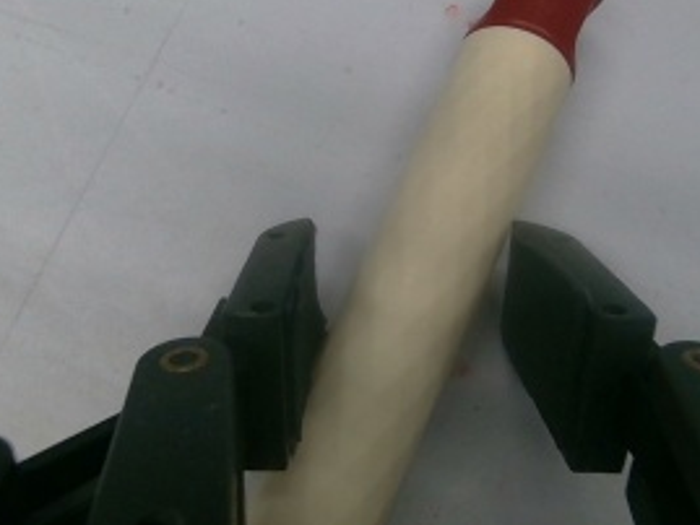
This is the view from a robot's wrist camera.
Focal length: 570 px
Which sits further from the lens, point (227, 107) or point (493, 414)?
point (227, 107)
How much distance separates the camera from the cream handle at (441, 240)? Answer in inches. Leave out the unit.
3.4
For this image, determine the depth of point (74, 284). Answer in inches. Leave out the unit.
4.4
Guess how far point (467, 22) is from the lens. Answer in inches. Leave out the unit.
5.1
